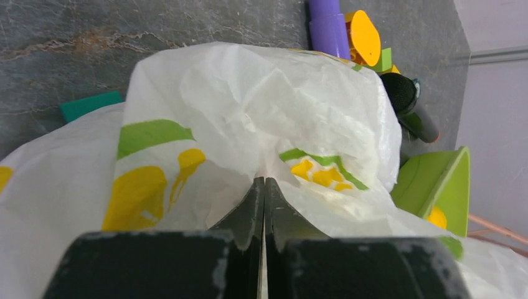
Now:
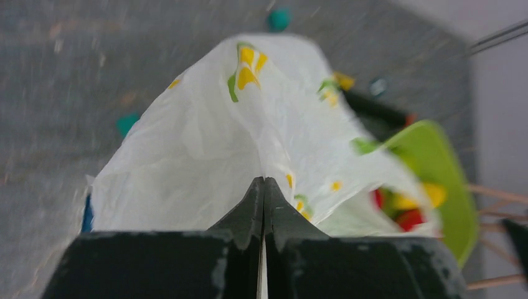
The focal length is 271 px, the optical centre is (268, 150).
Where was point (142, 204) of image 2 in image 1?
out of view
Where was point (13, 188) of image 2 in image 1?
out of view
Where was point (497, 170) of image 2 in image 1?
hidden
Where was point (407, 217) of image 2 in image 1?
hidden
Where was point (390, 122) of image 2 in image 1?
[423, 136]
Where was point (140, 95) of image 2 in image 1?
[127, 38]
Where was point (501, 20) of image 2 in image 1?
[510, 40]
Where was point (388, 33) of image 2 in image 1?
[433, 24]
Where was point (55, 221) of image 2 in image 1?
out of view
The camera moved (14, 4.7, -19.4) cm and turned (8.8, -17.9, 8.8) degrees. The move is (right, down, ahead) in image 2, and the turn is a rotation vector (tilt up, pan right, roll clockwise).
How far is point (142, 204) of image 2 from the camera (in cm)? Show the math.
In image 1: out of view, so can't triangulate
Estimated depth ≈ 22.0 cm
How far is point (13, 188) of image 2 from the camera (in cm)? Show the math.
In image 1: out of view, so can't triangulate
Estimated depth ≈ 29.6 cm
